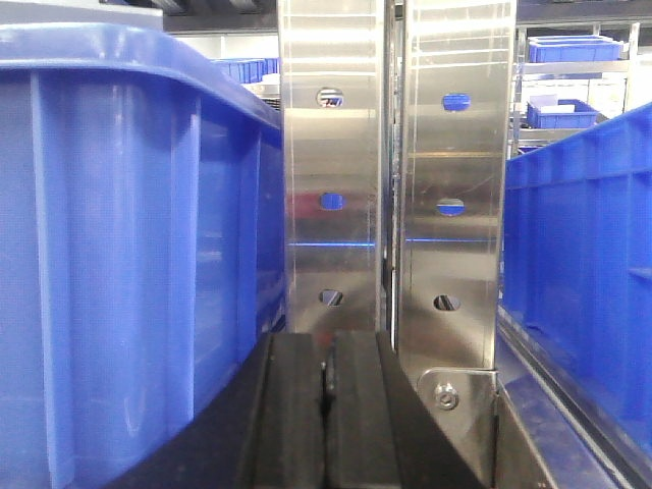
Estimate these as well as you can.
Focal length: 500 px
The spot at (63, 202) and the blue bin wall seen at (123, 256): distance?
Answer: about 2.8cm
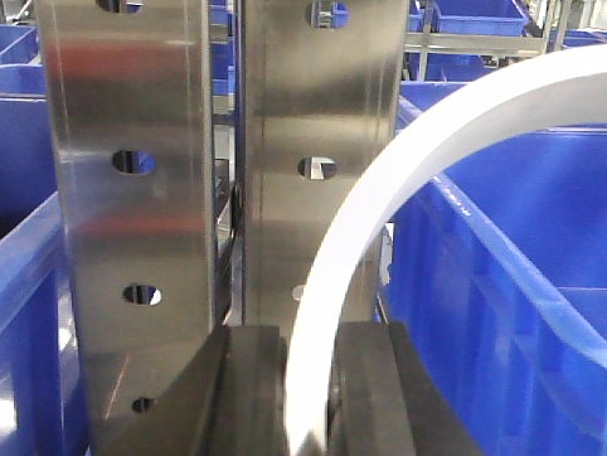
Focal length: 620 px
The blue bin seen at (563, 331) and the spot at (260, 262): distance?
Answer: about 10.4cm
